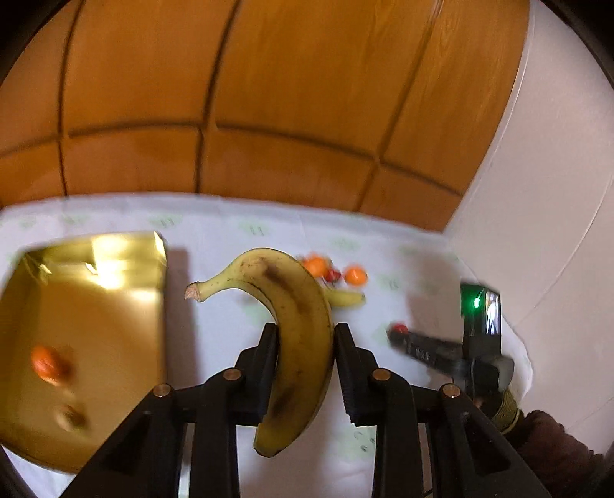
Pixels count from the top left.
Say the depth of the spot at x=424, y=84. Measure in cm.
Maybe 36.1 cm.
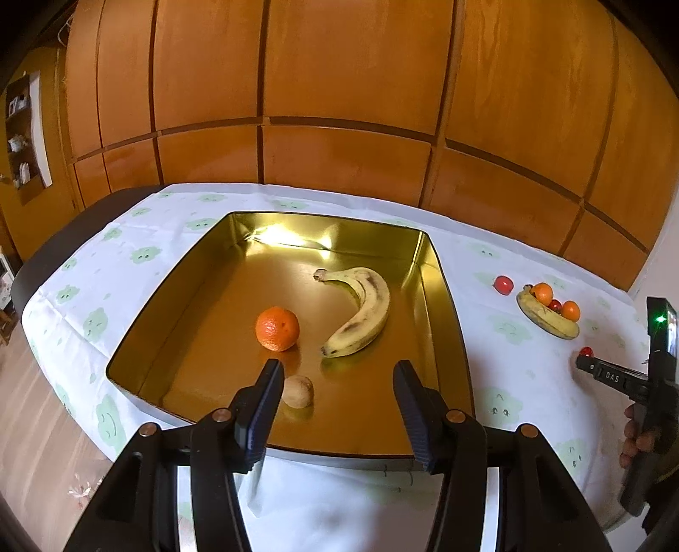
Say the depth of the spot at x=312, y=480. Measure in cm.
Maybe 15.3 cm.
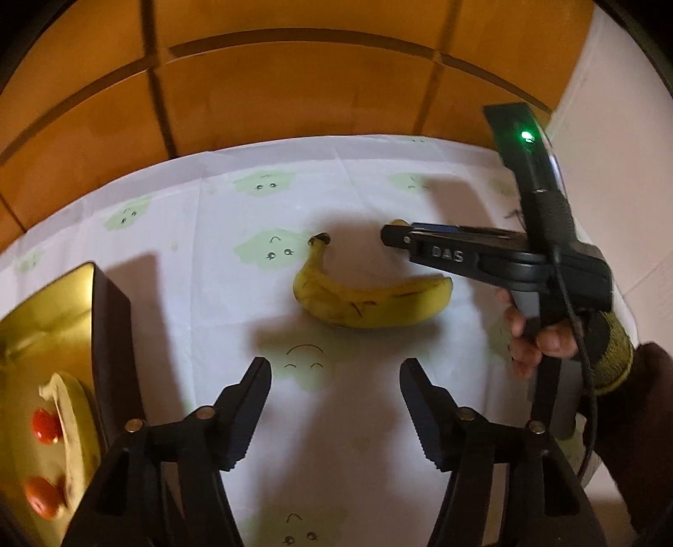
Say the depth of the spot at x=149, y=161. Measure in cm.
Maybe 27.2 cm.
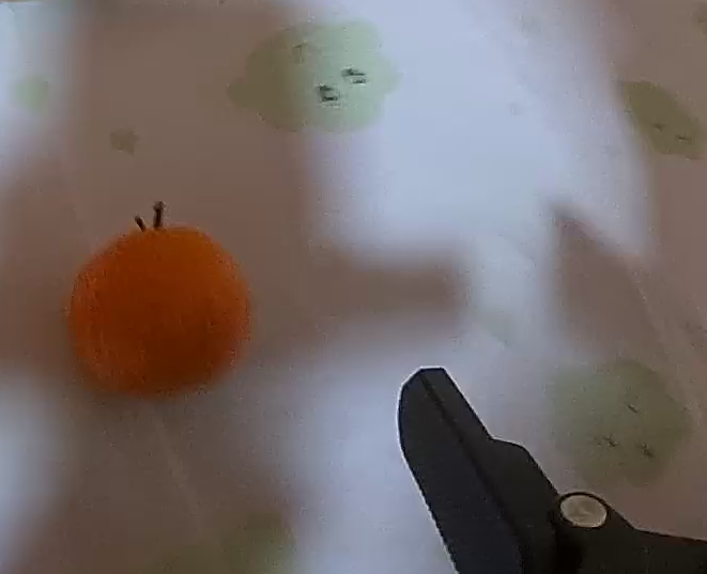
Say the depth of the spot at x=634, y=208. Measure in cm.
Maybe 25.6 cm.
